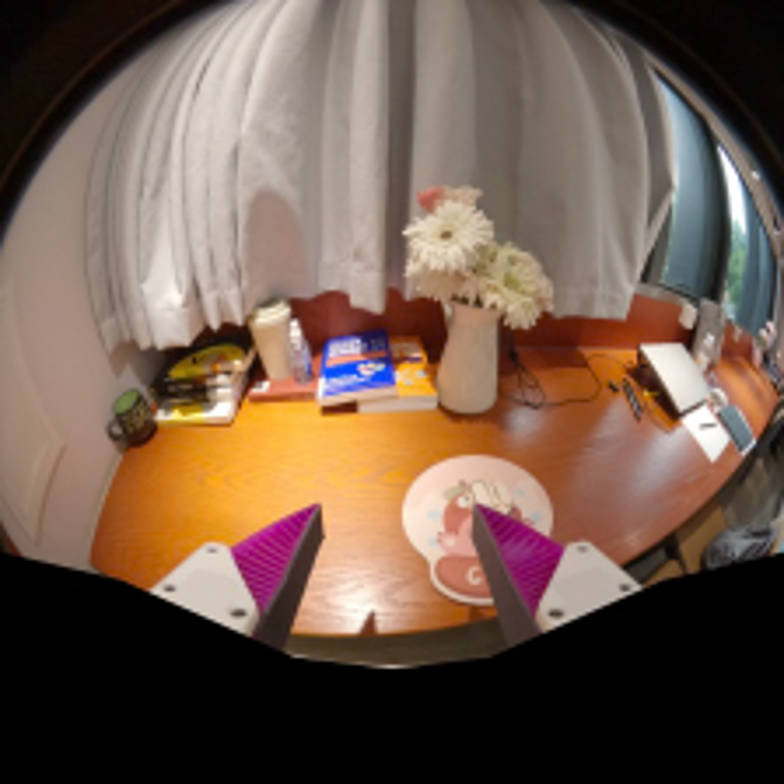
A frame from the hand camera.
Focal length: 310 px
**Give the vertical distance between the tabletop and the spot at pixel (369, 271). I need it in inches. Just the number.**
10.1

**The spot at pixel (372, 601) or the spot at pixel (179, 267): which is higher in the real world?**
spot at pixel (179, 267)

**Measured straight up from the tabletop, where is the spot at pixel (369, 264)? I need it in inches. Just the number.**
10.5

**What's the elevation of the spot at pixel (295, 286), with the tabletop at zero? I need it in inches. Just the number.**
8.2

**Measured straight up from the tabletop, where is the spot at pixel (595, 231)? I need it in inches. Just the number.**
14.3

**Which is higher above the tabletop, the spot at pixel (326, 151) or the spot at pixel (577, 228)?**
spot at pixel (326, 151)

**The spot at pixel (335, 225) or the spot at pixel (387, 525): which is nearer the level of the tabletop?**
spot at pixel (387, 525)

